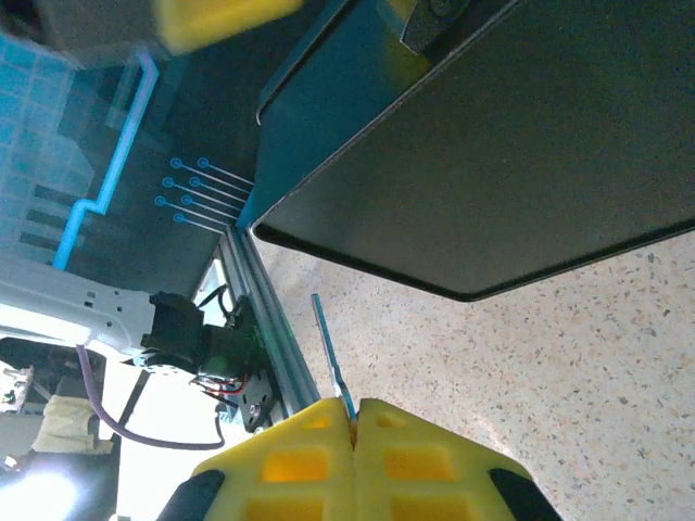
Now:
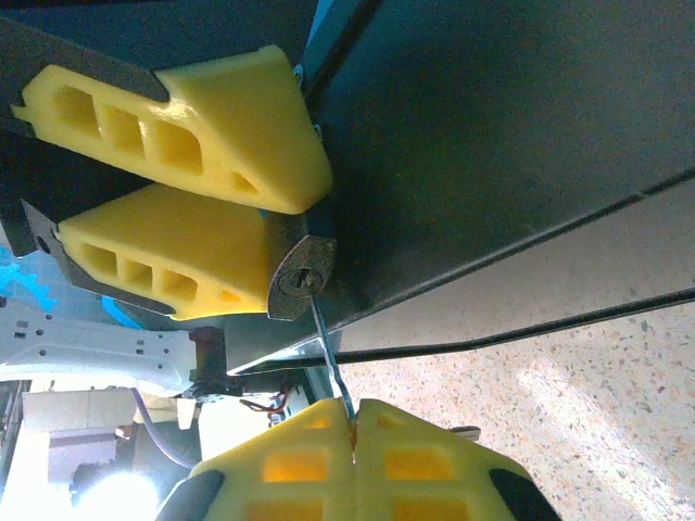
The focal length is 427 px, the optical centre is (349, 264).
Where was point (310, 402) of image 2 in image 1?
[273, 386]
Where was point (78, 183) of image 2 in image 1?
out of view
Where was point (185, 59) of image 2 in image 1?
out of view
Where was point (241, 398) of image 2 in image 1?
[195, 378]
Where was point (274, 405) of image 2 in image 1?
[227, 394]
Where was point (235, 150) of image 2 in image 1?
out of view
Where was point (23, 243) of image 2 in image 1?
out of view
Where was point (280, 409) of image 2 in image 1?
[234, 398]
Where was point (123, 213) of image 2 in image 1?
out of view
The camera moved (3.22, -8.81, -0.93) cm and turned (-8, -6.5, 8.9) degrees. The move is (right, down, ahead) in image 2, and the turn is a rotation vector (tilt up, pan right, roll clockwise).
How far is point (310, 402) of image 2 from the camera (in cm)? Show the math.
Match in image 1: (273, 386)
Lens distortion: small
Corrected for the turn = (273, 386) rotated by (8, 6.5, -8.9) degrees = (338, 329)
Shift in y = 329 − 402 = -73 px
Pixels from centre = 329 − 264 = 65 px
Depth = (focal length × move down − pixels from centre × move ahead) / shift = (427 × (-8.81) − 65 × (-0.93)) / (-73) = (-3761.87 − (-60.45)) / (-73) = -3701.42 / (-73) = 50.7 cm
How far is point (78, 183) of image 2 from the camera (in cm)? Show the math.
Match in image 1: out of view, so can't triangulate
Depth ≈ 12.6 cm
